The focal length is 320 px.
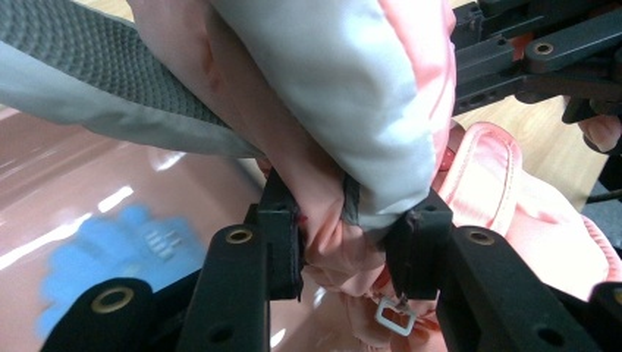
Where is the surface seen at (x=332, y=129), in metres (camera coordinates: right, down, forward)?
(0.004, -0.009, 0.064)

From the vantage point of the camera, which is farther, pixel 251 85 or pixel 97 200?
pixel 97 200

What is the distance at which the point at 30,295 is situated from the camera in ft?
0.67

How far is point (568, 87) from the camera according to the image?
9.9 cm

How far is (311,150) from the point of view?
79 mm

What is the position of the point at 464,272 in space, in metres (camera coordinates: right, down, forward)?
(0.031, 0.020, 0.065)

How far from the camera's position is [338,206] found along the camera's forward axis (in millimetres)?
84

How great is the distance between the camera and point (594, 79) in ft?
0.31

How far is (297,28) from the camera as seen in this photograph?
5.2 centimetres

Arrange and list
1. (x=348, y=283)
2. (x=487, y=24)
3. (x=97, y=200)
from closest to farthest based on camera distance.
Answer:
(x=348, y=283), (x=487, y=24), (x=97, y=200)

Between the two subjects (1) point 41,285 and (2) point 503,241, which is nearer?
(2) point 503,241

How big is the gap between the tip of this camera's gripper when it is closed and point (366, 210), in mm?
33

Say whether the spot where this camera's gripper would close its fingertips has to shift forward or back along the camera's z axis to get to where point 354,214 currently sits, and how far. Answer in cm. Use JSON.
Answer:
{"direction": "back", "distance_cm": 3.1}

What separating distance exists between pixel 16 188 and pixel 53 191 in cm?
2.1

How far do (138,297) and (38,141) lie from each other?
0.23 metres

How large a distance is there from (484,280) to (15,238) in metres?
0.28

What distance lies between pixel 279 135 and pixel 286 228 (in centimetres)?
2.3

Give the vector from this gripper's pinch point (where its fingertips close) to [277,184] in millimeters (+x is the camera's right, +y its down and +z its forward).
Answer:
(-19, -5, -24)

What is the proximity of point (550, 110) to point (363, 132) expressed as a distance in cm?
54.5

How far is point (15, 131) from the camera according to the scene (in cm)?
20.5

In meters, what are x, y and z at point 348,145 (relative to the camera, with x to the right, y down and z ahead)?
(0.008, -0.006, 0.065)

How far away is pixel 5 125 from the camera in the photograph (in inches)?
7.75

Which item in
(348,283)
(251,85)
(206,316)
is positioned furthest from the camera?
(348,283)

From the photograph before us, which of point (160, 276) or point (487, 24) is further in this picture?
point (160, 276)

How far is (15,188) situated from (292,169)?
24.6 cm

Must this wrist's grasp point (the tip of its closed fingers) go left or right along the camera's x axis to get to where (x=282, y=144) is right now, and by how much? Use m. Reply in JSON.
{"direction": "left", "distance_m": 0.017}

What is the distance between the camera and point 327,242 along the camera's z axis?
0.288ft
